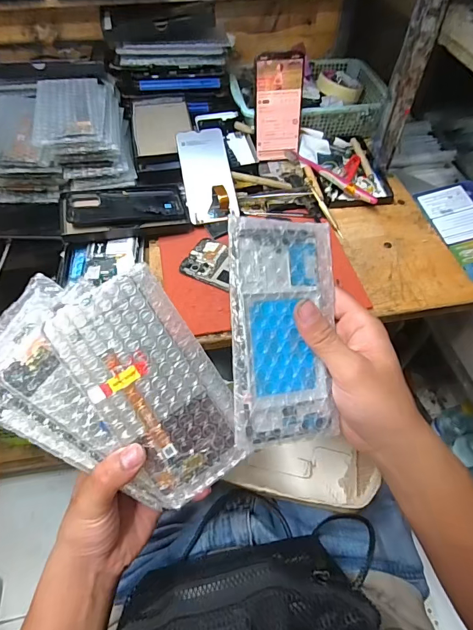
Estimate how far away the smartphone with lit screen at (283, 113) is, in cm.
64.6
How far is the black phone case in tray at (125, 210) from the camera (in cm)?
58.4
